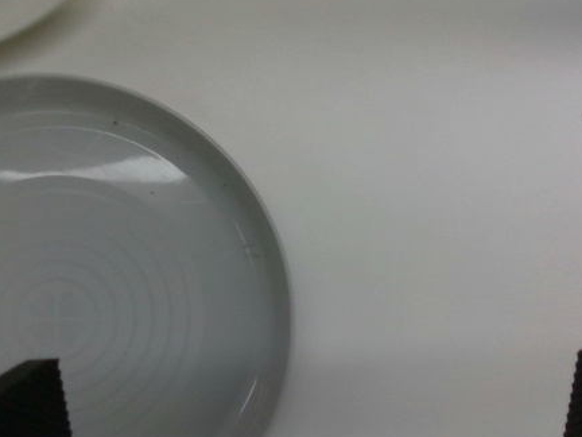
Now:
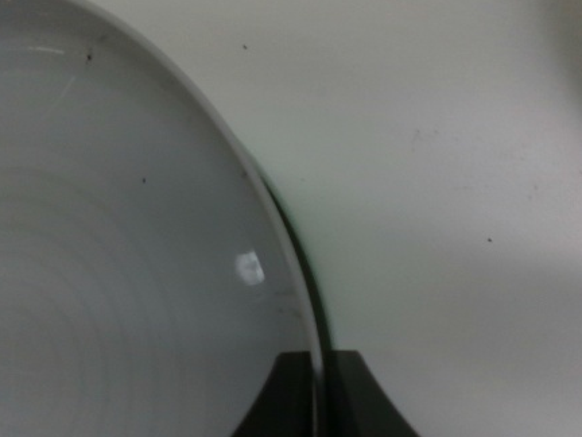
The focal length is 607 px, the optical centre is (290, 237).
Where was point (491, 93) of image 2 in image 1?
out of view
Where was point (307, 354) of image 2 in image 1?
on the gripper
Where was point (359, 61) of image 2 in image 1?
out of view
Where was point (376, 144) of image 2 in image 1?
out of view
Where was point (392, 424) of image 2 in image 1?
on the gripper
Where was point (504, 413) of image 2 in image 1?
out of view
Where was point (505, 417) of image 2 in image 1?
out of view
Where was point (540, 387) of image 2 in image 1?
out of view
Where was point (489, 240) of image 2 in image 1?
out of view
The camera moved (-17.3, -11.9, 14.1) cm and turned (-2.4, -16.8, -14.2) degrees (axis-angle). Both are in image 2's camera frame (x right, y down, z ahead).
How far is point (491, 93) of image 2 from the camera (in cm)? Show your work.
Same point in image 1: out of view, so can't triangulate
Depth ≈ 14.2 cm
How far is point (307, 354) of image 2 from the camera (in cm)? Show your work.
Same point in image 1: it moves with the camera, so can't triangulate
Depth ≈ 11.5 cm
